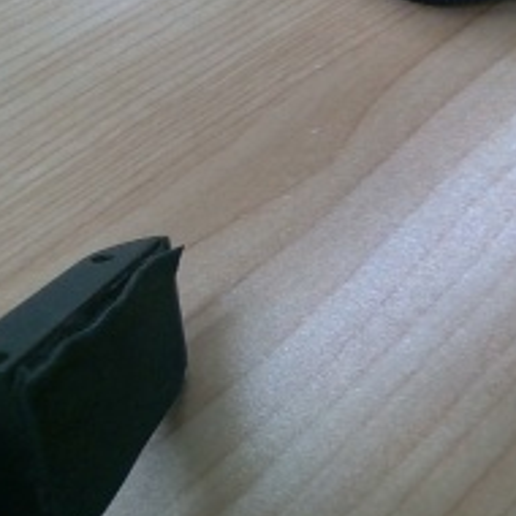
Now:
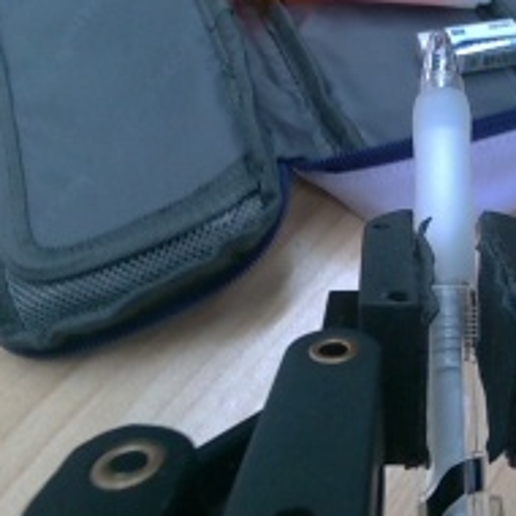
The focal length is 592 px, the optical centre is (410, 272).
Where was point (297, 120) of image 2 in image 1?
out of view
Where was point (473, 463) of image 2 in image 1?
moved
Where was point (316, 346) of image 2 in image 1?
on the gripper
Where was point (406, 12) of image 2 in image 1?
out of view
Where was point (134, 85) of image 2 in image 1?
out of view
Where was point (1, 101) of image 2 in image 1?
out of view
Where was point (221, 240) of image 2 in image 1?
out of view
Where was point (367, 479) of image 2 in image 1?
on the gripper
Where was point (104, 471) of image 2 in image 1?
on the gripper
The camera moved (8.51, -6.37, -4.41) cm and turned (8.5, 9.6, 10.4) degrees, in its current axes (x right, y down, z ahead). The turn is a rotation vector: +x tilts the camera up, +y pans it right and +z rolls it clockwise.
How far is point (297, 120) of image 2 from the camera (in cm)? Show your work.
Same point in image 1: out of view, so can't triangulate
Depth ~ 22.2 cm
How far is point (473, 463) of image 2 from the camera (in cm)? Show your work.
Same point in image 1: it moved, so can't triangulate
Depth ~ 8.7 cm
